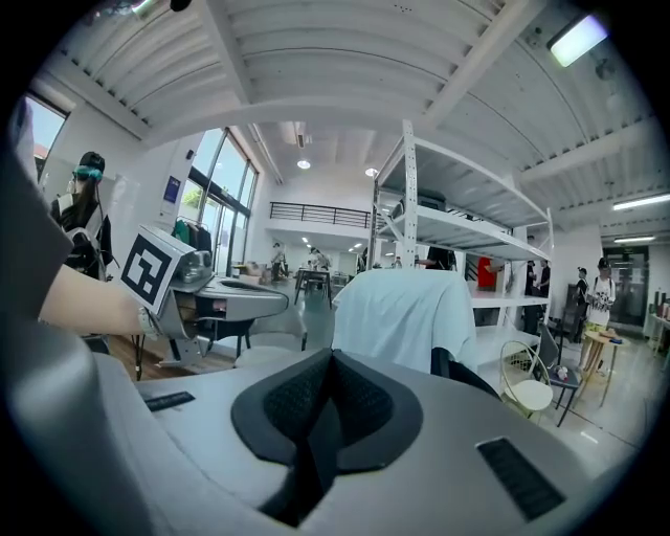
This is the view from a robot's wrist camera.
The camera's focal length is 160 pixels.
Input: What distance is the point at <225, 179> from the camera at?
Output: 397.2cm.
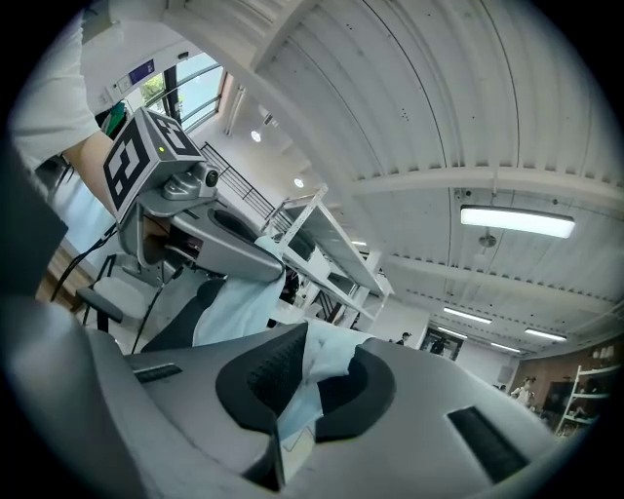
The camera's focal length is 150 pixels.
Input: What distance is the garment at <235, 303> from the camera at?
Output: 13.6cm.
